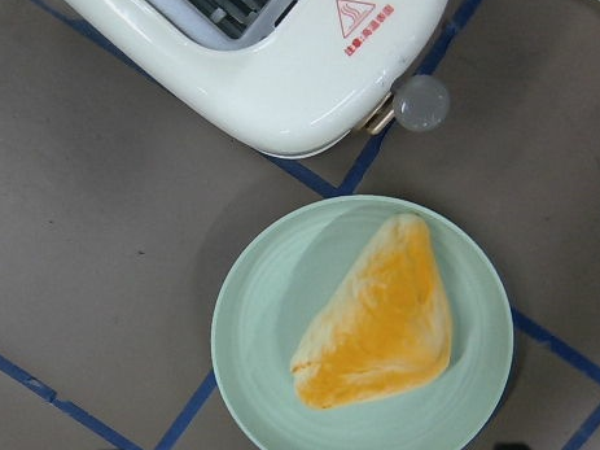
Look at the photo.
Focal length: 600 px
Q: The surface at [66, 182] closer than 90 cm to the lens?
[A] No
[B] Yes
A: [B]
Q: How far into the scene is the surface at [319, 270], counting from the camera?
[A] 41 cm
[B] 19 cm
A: [A]
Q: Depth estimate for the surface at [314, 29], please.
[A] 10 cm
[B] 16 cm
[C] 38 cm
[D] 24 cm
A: [D]
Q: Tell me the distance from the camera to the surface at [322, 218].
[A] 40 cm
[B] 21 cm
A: [A]
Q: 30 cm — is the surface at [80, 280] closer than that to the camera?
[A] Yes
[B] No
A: [B]
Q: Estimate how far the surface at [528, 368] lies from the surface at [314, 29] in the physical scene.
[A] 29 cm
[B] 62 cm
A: [A]
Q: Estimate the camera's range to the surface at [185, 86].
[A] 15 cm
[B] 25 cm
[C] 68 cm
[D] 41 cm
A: [B]
